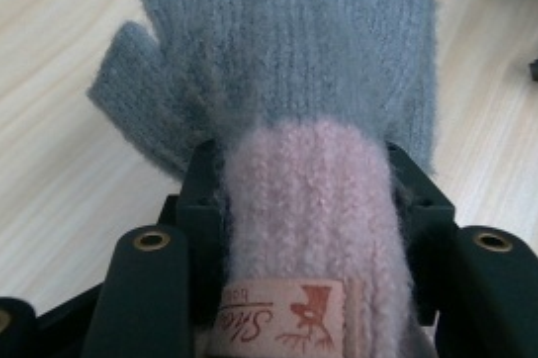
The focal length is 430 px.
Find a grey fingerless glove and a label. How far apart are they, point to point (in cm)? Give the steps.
Grey fingerless glove: at (283, 34), depth ≈ 9.2 cm
Label: at (279, 317), depth ≈ 6.5 cm
Gap in the image plane ≈ 5.0 cm
Depth gap = 9.2 - 6.5 = 2.7 cm
Distance = √(gap in the image plane² + depth gap²) = √(5.0² + 2.7²) = 5.7 cm
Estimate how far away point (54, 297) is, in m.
0.183
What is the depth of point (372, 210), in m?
0.075
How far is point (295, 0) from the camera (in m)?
0.097
